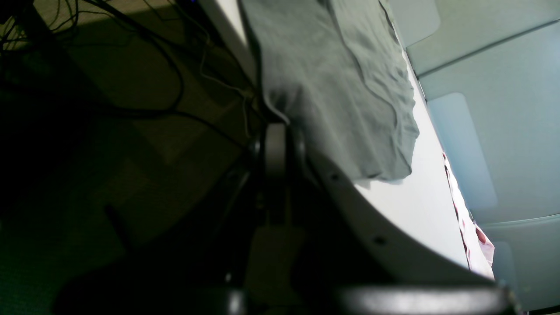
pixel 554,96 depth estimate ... 0.675 metres
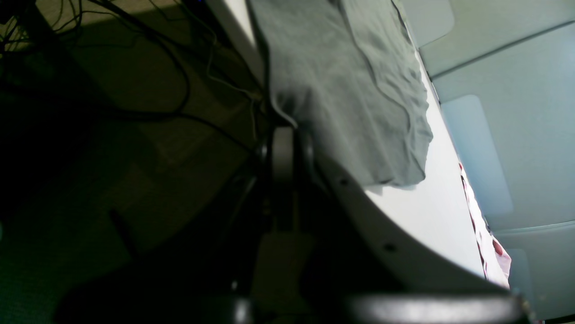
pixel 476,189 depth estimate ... 0.935 metres
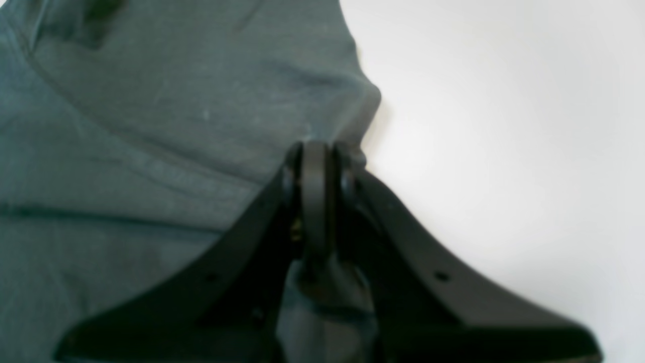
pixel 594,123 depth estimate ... 0.167 metres
